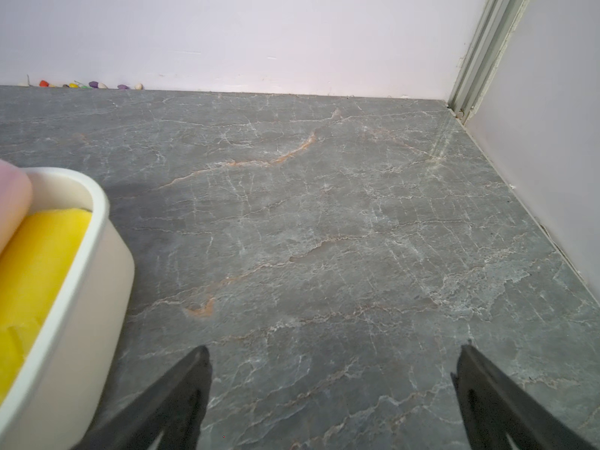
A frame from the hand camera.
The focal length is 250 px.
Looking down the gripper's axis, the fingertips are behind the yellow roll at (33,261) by 52 mm.
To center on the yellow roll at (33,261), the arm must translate left.
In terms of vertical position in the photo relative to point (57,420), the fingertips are further up.
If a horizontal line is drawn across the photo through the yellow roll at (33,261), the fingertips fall below it.
